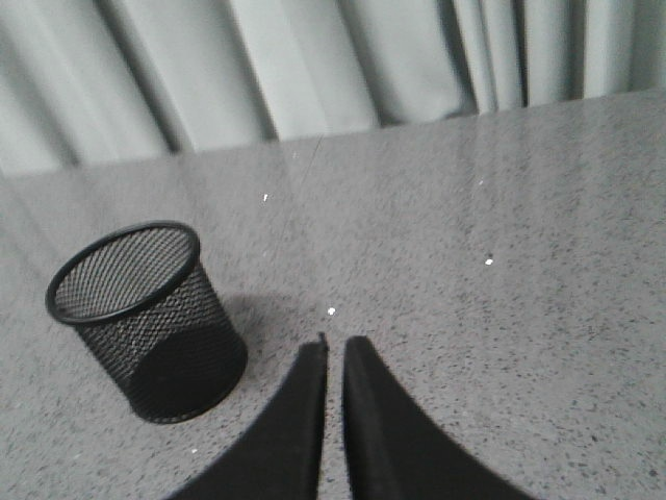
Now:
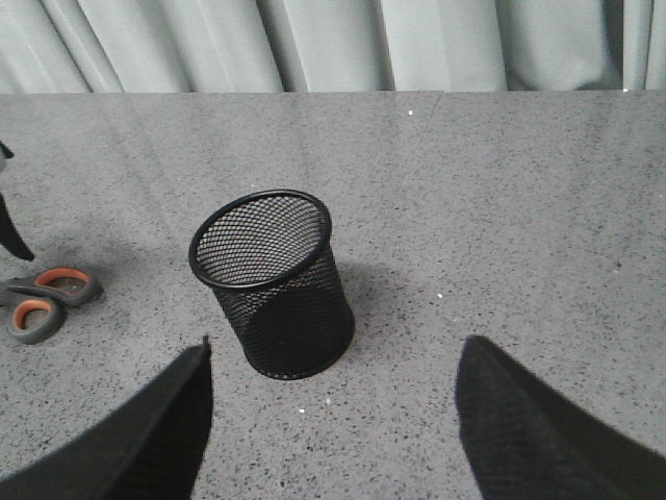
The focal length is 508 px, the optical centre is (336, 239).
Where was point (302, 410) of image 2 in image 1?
[194, 450]
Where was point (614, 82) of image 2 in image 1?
[472, 109]
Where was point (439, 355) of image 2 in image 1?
[333, 366]
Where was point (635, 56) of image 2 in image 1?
[483, 84]
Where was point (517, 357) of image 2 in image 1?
[407, 353]
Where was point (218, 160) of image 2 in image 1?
[101, 223]
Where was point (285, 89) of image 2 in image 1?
[172, 151]
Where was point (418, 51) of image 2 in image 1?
[294, 99]
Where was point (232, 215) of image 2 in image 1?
[97, 255]
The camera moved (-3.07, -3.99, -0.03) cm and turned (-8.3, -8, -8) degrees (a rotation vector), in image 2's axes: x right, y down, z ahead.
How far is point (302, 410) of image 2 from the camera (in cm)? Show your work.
Same point in image 1: (194, 450)
Lens distortion: small
Without the rotation = (194, 450) rotated by (8.3, 8, 8) degrees = (252, 348)
Parallax in y = 348 - 410 = -62 px
Pixels from centre = 348 - 239 = 109 px
Depth = (focal length × move down - pixels from centre × move ahead) / parallax = (508 × (-3.99) - 109 × (-0.03)) / (-62) = (-2026.92 - (-3.27)) / (-62) = -2023.65 / (-62) = 32.6 cm
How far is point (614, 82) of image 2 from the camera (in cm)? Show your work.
Same point in image 1: (472, 109)
Lens distortion: small
Without the rotation = (472, 109) rotated by (8.3, 8, 8) degrees = (585, 46)
Parallax in y = 46 - 82 = -36 px
Pixels from centre = 46 - 239 = -193 px
Depth = (focal length × move down - pixels from centre × move ahead) / parallax = (508 × (-3.99) - (-193) × (-0.03)) / (-36) = (-2026.92 - 5.79) / (-36) = -2032.71 / (-36) = 56.5 cm
